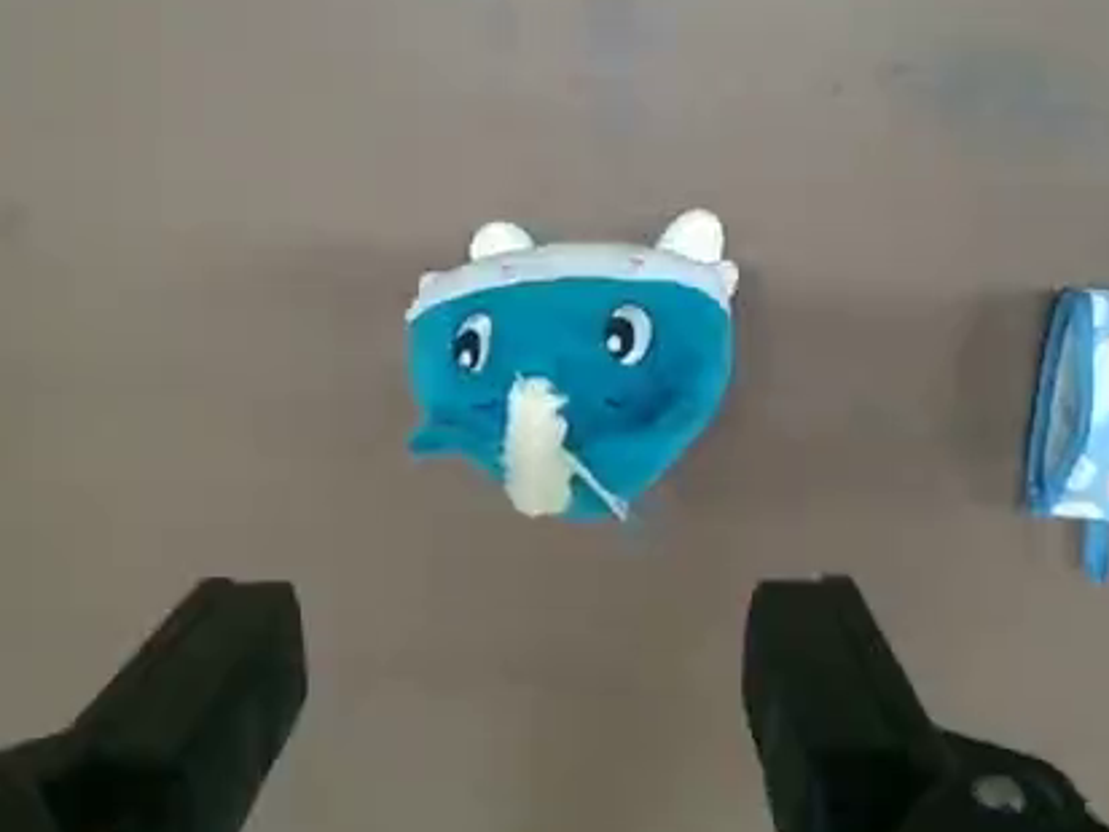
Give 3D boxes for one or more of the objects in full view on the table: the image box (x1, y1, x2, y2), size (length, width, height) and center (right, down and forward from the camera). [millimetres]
blue plush toy: [408, 209, 738, 521], [133, 107, 196], [11, -33, 482] mm

